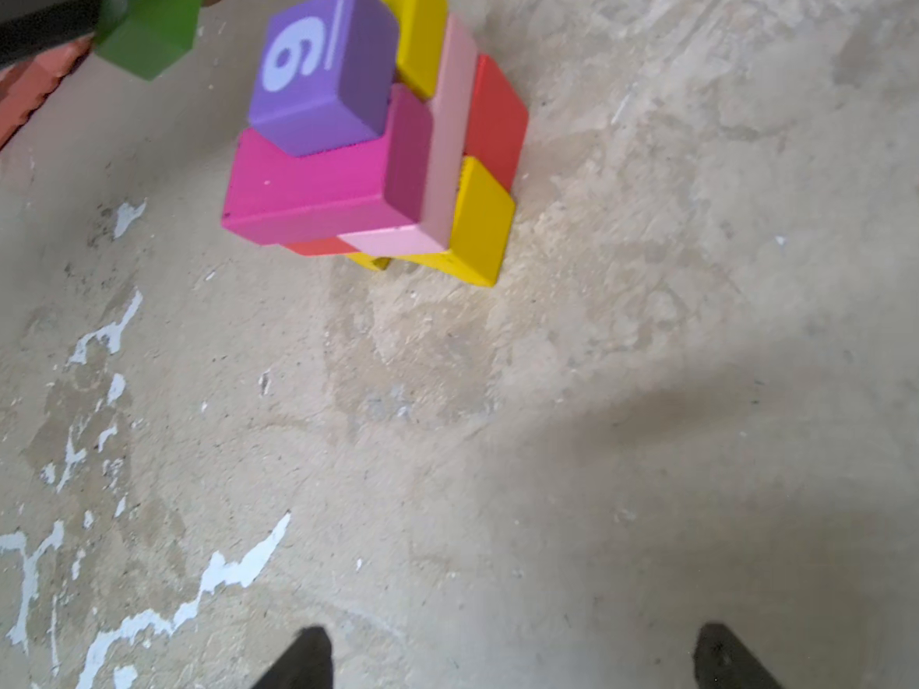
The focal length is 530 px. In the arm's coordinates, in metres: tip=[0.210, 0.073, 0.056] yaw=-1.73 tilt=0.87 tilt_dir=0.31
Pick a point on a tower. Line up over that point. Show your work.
Tower: at (379, 135)
Where the gripper would land: (596, 616)
Offset right in the picture ≈ -0.025 m
Offset up in the picture ≈ 0.103 m
Picture right, in the arm's axes = (cos(yaw), sin(yaw)) = (cos(-1.73), sin(-1.73)) = (-0.159, -0.987)
Picture up, in the arm's axes = (-sin(yaw), cos(yaw)) = (0.987, -0.159)
Move = offset right · picture right + offset up · picture up = -0.025 · (-0.159, -0.987) + 0.103 · (0.987, -0.159) = (0.106, 0.008) m
Goal = tip + move = (0.210, 0.073) + (0.106, 0.008) = (0.316, 0.081) m
Length of the move = √(0.106² + 0.008²) = 0.106 m
Already lined up (within 0.02 m)? 0.106 ≥ 0.02, so no
